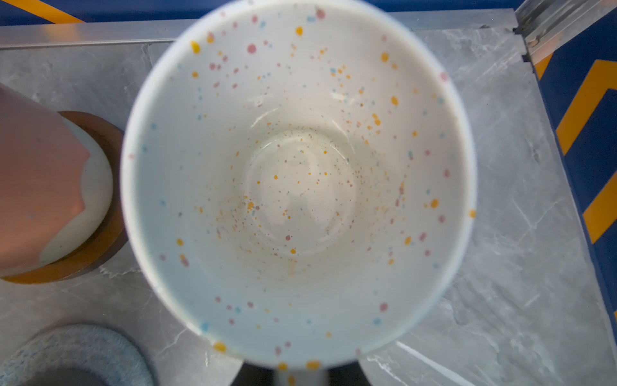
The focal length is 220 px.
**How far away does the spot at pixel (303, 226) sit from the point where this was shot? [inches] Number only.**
5.2

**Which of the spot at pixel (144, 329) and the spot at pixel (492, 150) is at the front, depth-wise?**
spot at pixel (144, 329)

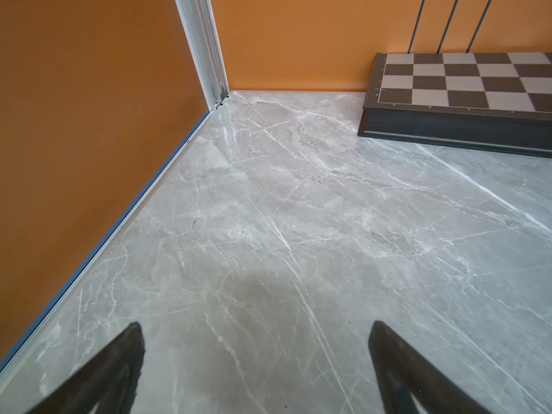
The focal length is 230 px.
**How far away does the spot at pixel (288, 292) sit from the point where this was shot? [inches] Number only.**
7.8

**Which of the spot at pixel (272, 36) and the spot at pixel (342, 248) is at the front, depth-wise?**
spot at pixel (342, 248)

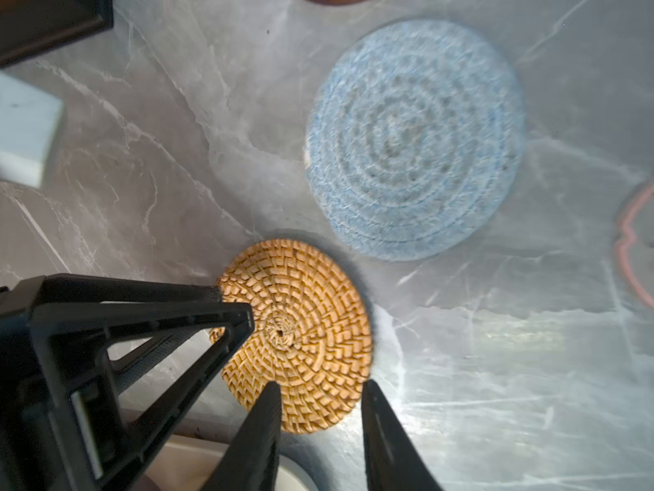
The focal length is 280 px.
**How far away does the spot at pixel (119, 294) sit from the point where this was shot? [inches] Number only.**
5.4

